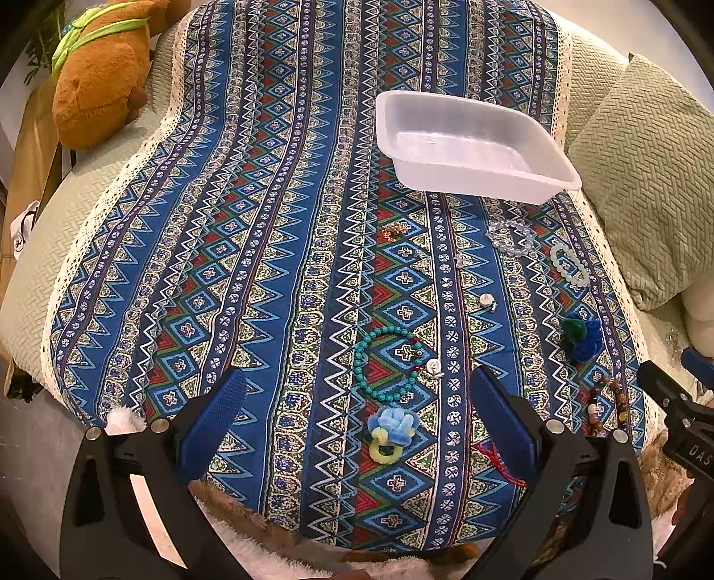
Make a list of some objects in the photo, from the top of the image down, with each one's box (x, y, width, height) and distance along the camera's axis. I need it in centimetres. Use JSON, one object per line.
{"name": "white plastic bin", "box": [376, 91, 205, 113], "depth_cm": 38.5}
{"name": "clear bead bracelet", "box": [486, 219, 50, 39], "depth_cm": 27.2}
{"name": "small white round charm", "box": [479, 293, 17, 15], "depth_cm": 23.9}
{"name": "turquoise bead bracelet", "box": [353, 325, 72, 78], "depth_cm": 22.1}
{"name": "small white round charm", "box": [425, 358, 17, 17], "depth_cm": 21.1}
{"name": "blue fluffy flower", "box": [367, 406, 52, 41], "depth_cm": 17.2}
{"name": "red string bracelet", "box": [475, 442, 52, 46], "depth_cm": 17.1}

